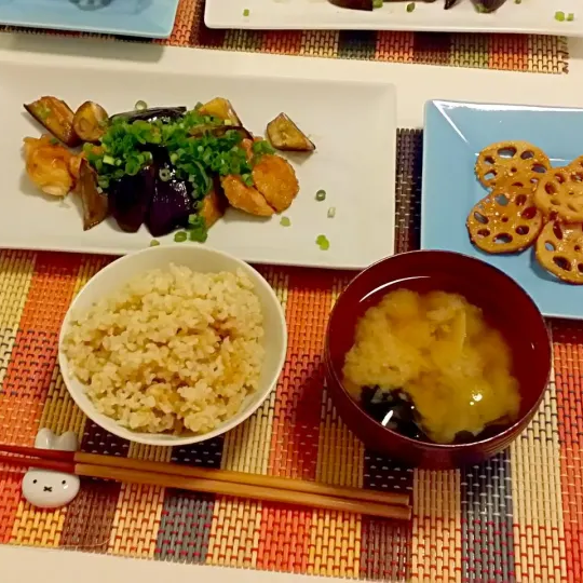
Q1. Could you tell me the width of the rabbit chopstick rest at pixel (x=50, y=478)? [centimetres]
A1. 2.6 centimetres

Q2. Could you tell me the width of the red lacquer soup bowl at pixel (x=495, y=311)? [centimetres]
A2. 11.1 centimetres

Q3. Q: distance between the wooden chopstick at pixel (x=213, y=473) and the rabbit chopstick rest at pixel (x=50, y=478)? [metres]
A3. 0.084 metres

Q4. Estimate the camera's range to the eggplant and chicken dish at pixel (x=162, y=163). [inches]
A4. 22.5 inches

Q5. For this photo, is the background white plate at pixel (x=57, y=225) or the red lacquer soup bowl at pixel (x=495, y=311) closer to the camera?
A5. The red lacquer soup bowl

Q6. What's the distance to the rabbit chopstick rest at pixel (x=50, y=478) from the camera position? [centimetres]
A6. 49.9 centimetres

